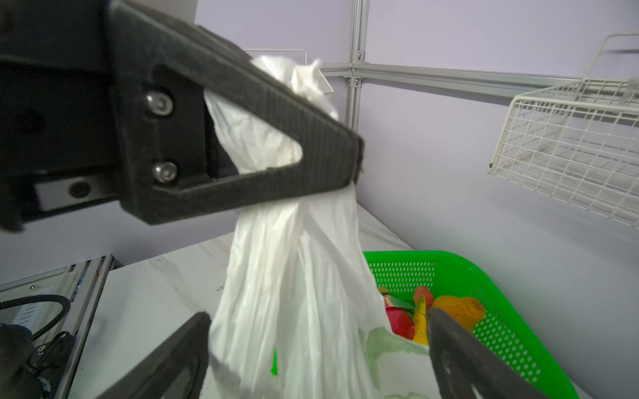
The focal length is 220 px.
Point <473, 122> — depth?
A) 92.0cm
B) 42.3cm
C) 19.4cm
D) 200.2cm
B)
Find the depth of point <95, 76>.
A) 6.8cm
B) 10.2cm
A)
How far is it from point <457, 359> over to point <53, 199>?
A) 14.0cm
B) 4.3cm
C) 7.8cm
A)
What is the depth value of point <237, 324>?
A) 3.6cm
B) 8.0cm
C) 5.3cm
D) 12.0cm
B)
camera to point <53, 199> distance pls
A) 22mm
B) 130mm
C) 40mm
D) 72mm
D)
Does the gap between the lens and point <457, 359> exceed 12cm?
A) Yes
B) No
B)
